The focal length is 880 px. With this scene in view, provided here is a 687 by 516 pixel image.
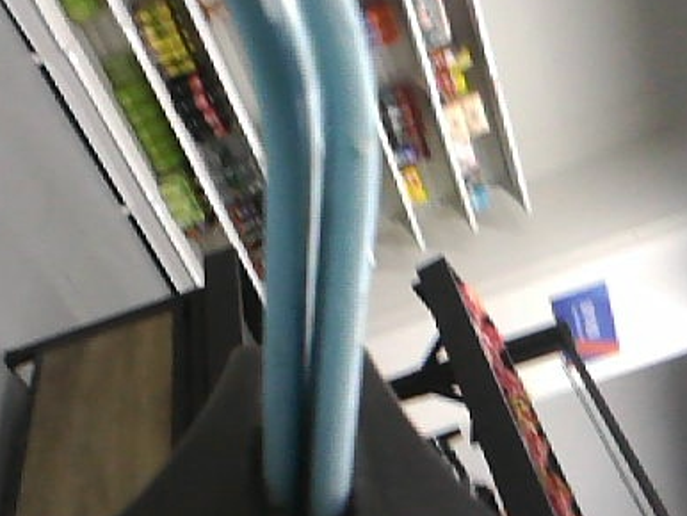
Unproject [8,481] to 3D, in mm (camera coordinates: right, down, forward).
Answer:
(-887, 588, 2355)

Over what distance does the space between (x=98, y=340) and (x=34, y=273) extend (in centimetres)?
60.9

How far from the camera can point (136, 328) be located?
248.2 cm

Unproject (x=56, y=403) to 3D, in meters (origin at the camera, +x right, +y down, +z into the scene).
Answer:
(-0.770, 0.387, 2.370)

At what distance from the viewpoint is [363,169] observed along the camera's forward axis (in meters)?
0.082

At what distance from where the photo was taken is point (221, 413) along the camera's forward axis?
9.3 centimetres

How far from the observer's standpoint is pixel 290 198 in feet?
0.276

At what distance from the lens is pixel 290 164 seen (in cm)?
8.3

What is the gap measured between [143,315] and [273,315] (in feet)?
8.090

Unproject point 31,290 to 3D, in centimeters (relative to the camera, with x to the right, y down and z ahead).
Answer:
(-102.9, 10.9, 288.0)

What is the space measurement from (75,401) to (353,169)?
241.0 centimetres

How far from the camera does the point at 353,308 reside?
88 mm

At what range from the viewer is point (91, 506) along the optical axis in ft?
6.788

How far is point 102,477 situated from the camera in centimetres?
211.9

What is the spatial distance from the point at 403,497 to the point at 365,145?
0.105 feet

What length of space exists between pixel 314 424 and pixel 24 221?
10.190 ft

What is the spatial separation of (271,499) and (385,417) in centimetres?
1.8

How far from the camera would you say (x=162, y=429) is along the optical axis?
2165 mm
